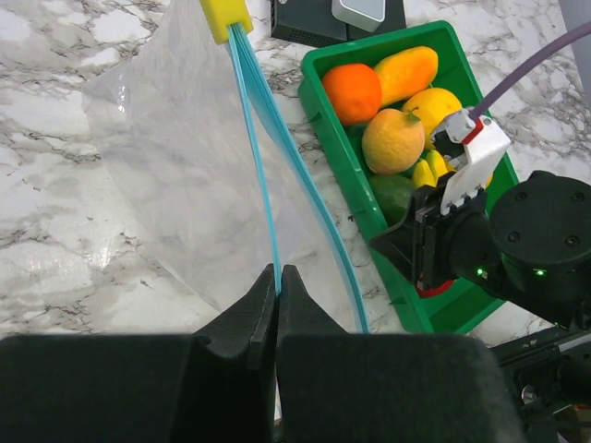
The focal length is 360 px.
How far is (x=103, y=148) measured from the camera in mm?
370

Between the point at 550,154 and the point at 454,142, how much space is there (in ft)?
1.654

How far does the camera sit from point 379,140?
1.382 feet

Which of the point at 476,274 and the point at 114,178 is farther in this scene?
the point at 114,178

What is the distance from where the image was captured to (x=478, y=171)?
278 millimetres

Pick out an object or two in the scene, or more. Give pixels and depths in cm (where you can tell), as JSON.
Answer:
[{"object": "yellow slider", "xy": [227, 17]}, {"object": "orange fruit", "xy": [352, 91], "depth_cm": 41.4}, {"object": "zipper", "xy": [262, 176]}, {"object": "zip-top bag", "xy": [176, 176]}]

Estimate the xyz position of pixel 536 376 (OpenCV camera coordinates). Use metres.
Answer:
(0.348, 0.220, 0.524)

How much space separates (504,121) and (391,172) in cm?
31.7

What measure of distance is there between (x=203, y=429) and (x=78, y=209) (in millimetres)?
377

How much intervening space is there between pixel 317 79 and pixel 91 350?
1.344 feet

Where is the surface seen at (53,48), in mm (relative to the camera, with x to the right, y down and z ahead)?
(-255, -184, 371)

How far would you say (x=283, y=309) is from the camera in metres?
0.095

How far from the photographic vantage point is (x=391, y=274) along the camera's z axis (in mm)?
432

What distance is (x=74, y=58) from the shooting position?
0.377 metres

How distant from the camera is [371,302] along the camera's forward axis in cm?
45.5

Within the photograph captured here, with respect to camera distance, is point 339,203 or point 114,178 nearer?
point 114,178

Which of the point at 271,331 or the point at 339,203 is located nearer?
the point at 271,331

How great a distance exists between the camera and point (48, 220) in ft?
1.124
